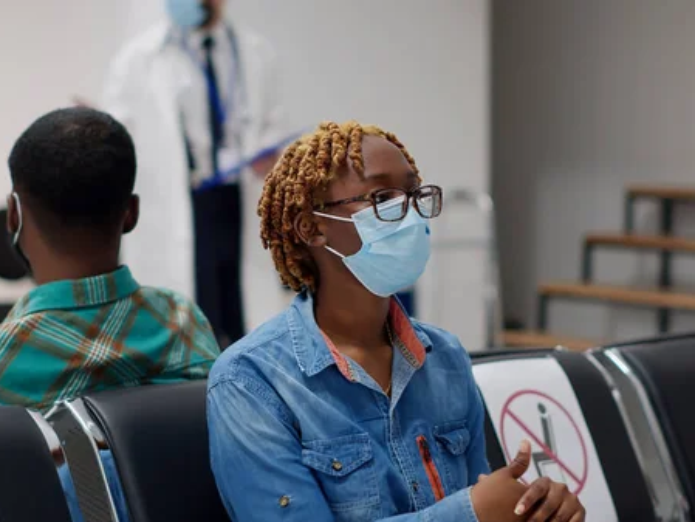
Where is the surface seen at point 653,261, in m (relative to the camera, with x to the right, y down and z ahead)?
(1.61, 0.00, 6.32)

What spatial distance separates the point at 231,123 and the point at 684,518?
2.61m

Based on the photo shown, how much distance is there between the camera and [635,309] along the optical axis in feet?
20.6

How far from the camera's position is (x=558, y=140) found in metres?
6.82

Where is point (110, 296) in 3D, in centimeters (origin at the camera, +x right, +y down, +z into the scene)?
(-33, 5, 166)

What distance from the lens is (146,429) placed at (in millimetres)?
1492

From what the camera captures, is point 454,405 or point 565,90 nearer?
point 454,405

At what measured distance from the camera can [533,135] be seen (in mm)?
6969

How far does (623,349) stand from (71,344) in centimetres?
101

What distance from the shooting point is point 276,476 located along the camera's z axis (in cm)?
138

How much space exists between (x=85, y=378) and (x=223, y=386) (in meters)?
0.29

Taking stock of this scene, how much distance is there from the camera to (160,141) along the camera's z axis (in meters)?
4.17

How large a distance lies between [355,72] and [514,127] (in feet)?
6.38

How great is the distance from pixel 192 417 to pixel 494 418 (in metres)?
0.57

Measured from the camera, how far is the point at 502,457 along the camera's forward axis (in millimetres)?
1888

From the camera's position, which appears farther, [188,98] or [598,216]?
[598,216]

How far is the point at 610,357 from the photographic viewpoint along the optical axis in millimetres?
2118

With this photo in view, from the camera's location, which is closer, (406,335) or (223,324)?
(406,335)

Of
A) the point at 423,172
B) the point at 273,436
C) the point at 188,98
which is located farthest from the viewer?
the point at 423,172

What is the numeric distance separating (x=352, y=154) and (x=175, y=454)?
17.3 inches

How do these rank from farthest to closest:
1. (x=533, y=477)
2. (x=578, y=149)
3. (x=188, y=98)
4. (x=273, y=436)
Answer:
(x=578, y=149), (x=188, y=98), (x=533, y=477), (x=273, y=436)

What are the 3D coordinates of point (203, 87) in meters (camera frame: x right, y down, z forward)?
(-0.51, -0.62, 4.22)

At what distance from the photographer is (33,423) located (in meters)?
1.46
